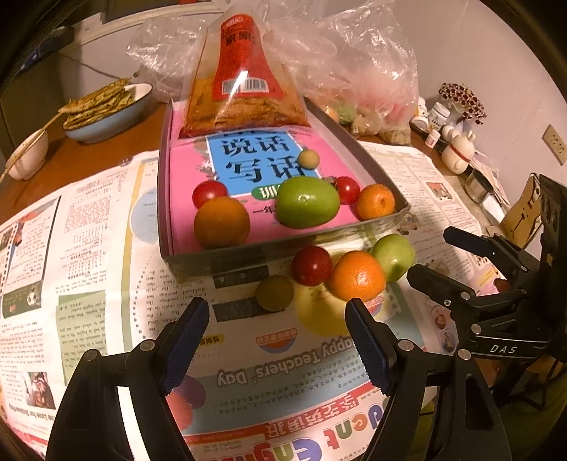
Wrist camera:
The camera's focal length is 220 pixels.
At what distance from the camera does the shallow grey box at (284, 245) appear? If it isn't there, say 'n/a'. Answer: 15.4 centimetres
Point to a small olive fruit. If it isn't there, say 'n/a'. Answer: (274, 293)
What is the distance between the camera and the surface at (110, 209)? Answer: 17.9 centimetres
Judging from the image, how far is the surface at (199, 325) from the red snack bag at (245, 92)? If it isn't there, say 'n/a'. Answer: 26.3 centimetres
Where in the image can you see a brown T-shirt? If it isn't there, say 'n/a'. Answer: n/a
